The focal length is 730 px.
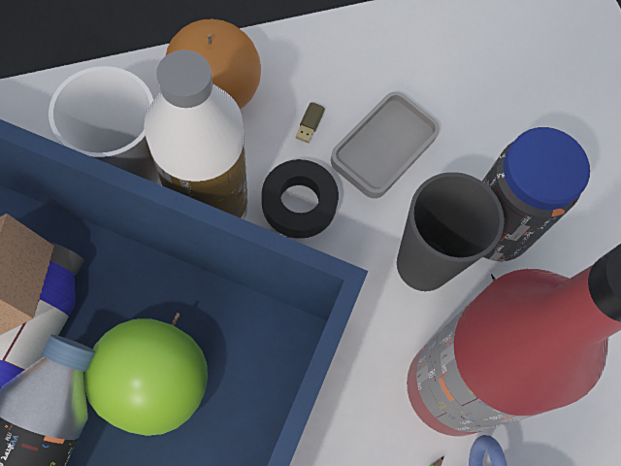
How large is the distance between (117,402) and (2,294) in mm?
97

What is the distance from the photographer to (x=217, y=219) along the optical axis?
465 millimetres

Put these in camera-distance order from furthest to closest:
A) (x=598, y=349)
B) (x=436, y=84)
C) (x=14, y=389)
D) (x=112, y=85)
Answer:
(x=436, y=84), (x=112, y=85), (x=14, y=389), (x=598, y=349)

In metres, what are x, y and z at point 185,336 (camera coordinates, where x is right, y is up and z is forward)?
(-0.085, -0.070, 0.499)

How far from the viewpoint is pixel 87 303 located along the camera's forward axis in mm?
561

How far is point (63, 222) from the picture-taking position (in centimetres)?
58.2

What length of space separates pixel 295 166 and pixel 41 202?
0.202m

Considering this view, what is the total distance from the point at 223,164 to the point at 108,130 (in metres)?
0.156

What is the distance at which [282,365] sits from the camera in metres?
0.553

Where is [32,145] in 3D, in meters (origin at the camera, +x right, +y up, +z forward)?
(-0.178, 0.056, 0.475)

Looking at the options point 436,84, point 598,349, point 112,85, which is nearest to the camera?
point 598,349

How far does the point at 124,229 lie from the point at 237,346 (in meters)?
0.123

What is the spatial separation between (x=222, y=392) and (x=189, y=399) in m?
0.063

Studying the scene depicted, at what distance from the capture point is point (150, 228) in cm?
52.8

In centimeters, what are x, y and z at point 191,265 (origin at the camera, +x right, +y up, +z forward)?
(-9.3, -2.5, 57.6)

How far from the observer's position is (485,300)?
38.1cm

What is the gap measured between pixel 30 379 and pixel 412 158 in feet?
1.102

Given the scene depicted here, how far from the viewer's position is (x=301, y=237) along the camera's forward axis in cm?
58.9

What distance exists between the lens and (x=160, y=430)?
0.485m

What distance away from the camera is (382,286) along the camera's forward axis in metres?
0.581

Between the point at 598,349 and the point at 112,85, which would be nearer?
the point at 598,349

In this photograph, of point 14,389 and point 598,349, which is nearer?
point 598,349
